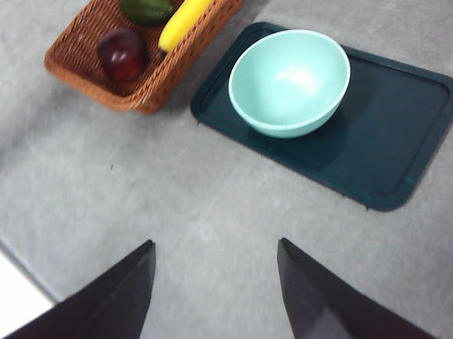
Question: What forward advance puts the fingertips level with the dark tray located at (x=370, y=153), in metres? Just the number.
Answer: 0.227

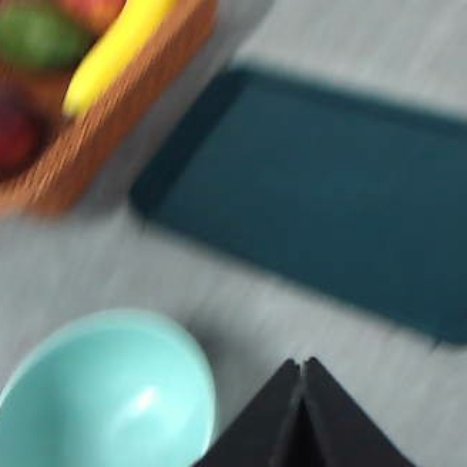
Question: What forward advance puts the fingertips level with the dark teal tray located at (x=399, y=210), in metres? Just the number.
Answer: 0.287

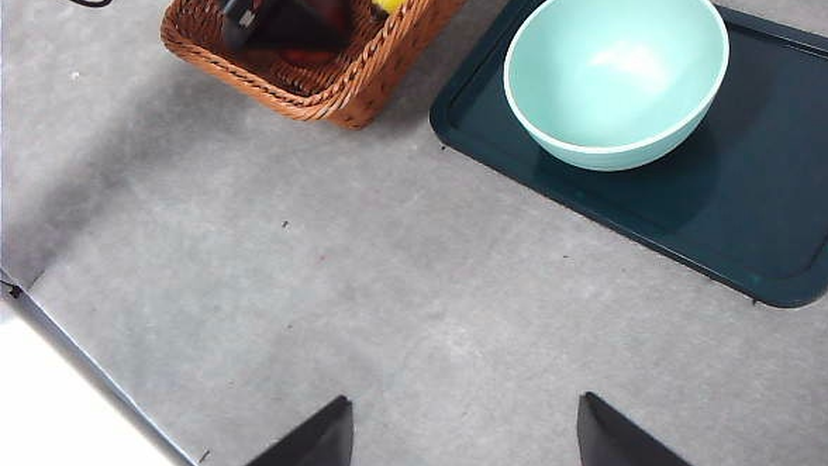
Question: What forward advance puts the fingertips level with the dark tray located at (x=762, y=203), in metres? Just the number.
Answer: 0.234

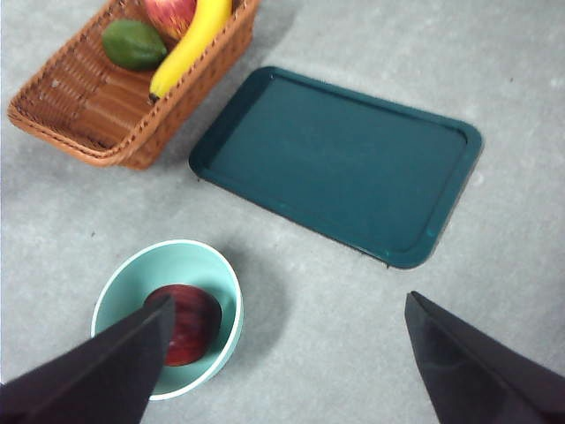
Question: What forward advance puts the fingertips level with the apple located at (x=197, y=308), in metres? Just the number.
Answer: 0.158

